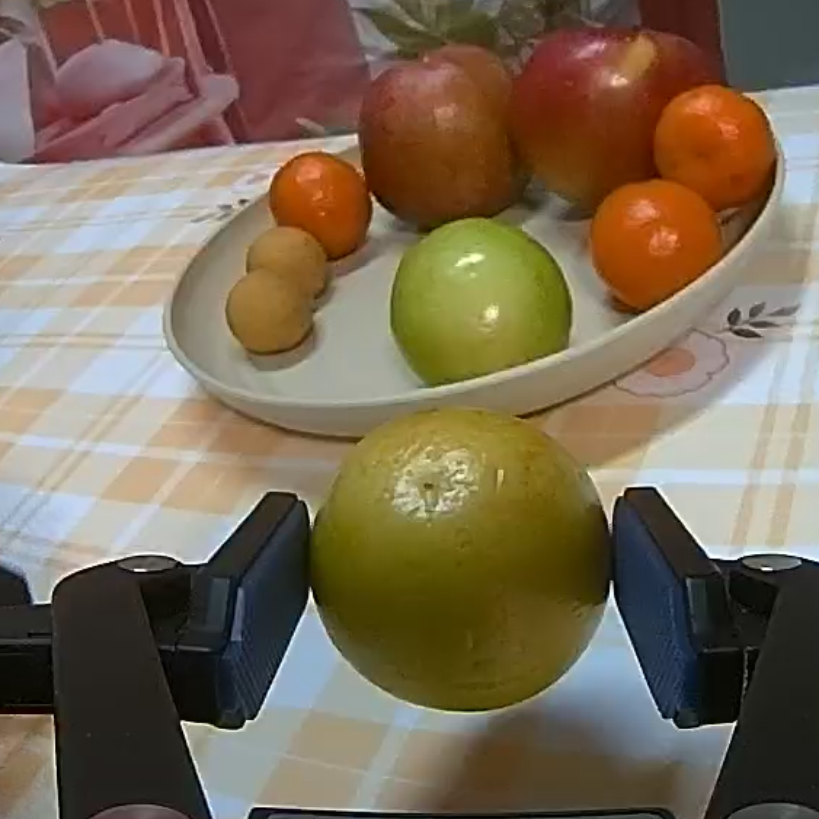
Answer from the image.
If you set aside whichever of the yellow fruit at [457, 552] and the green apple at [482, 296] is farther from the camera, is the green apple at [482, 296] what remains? No.
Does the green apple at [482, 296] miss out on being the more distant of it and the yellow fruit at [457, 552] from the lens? No.
